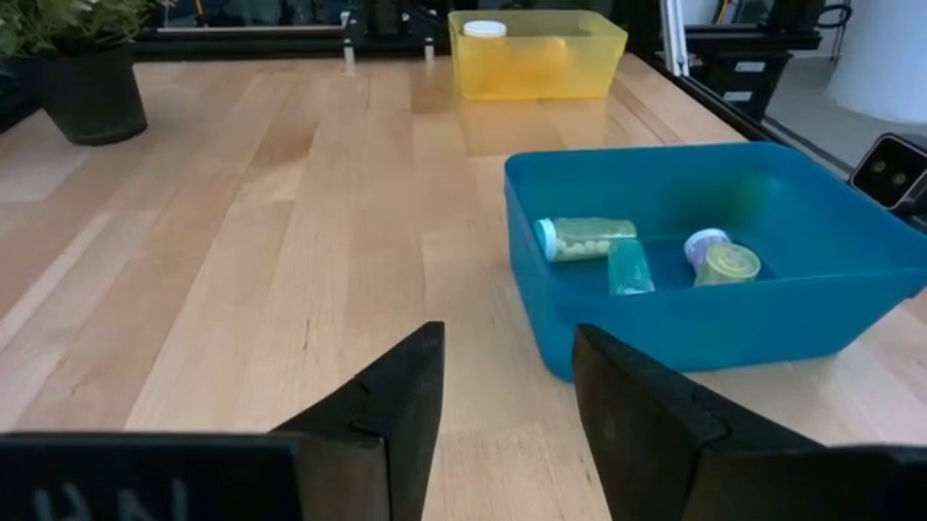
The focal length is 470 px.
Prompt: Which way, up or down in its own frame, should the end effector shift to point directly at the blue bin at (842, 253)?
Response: Down.

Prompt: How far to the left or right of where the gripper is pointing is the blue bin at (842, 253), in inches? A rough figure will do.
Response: Right 8 inches.

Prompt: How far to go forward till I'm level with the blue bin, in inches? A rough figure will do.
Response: 6 inches.

